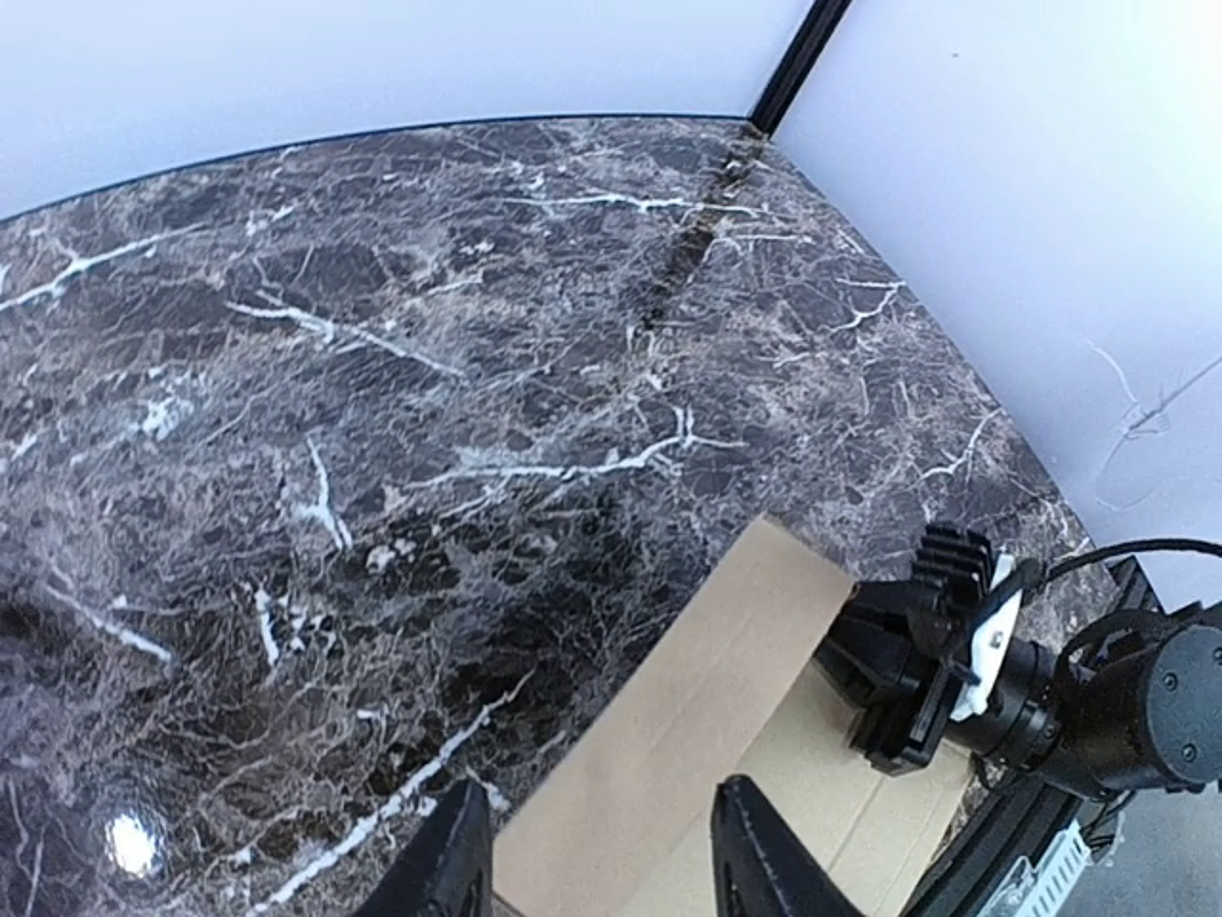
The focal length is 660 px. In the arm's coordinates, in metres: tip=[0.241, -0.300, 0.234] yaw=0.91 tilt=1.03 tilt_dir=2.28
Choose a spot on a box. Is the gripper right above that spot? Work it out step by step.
Box: at (745, 726)
Going straight down, the gripper lands at: (455, 827)
Error right in the image ≈ 0.086 m
Error up in the image ≈ 0.033 m
Image right, in the arm's axes = (cos(yaw), sin(yaw)) = (cos(0.91), sin(0.91)) = (0.614, 0.790)
Image up, in the arm's axes = (-sin(yaw), cos(yaw)) = (-0.790, 0.614)
Move = error right * image right + error up * image up = 0.086 * (0.614, 0.790) + 0.033 * (-0.790, 0.614) = (0.027, 0.088) m
Goal = tip + move = (0.241, -0.300) + (0.027, 0.088) = (0.268, -0.212) m
Length of the move = sqrt(0.027^2 + 0.088^2) = 0.092 m
Lined up (within 0.02 m)? 0.092 >= 0.02, so no
